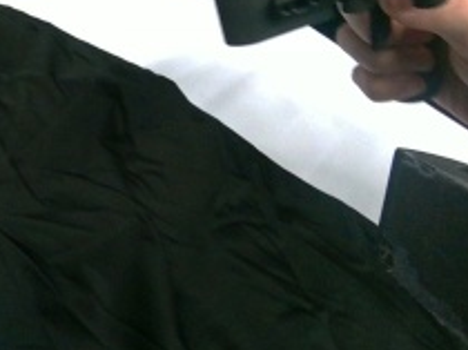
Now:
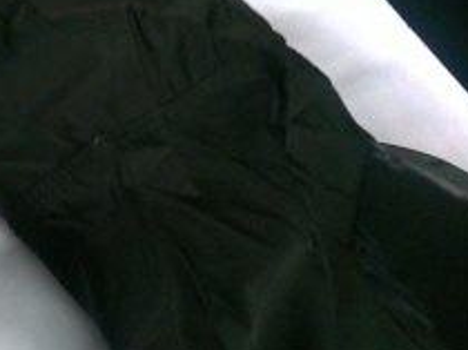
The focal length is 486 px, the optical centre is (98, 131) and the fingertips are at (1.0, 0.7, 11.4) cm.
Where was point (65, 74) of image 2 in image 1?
out of view
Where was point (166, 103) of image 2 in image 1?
[19, 148]
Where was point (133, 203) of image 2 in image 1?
out of view
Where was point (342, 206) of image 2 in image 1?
[191, 181]
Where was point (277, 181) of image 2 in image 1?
[105, 182]
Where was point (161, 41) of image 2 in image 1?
[11, 99]
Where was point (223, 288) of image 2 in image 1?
[67, 271]
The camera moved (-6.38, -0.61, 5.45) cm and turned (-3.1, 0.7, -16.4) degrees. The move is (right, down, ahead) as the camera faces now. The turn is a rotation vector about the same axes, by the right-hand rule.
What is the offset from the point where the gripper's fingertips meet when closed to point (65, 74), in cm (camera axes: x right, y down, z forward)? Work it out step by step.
In image 1: out of view, so can't triangulate
Depth by eye: about 16.8 cm
Right of the camera = (x - centre x) * depth / focal length = (65 - 98) * 16.8 / 486 = -1.1 cm
Down from the camera = (y - centre y) * depth / focal length = (74 - 131) * 16.8 / 486 = -2.0 cm
Offset = (right, down, depth) - fingertips = (-1.1, -2.0, 16.8) - (1.0, 0.7, 11.4) = (-2.1, -2.7, 5.4) cm
Between the fingers? no
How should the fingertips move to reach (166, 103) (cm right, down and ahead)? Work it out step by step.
In image 1: (19, 148)
Lens distortion: small
Corrected for the turn = (19, 148) rotated by (3.1, -0.7, 16.4) degrees = (15, 98)
Parallax in x = 15 - 166 = -151 px
Pixels from centre = 15 - 98 = -83 px
Depth = (focal length * move right - pixels from centre * move ahead) / parallax = (486 * (-6.38) - (-83) * 5.45) / (-151) = (-3100.68 - (-452.35)) / (-151) = -2648.33 / (-151) = 17.5 cm
Right of the camera = (x - centre x) * depth / focal length = (166 - 98) * 17.5 / 486 = 2.4 cm
Down from the camera = (y - centre y) * depth / focal length = (103 - 131) * 17.5 / 486 = -1.0 cm
Offset = (right, down, depth) - fingertips = (2.4, -1.0, 17.5) - (1.0, 0.7, 11.4) = (1.4, -1.7, 6.1) cm
Between the fingers? no
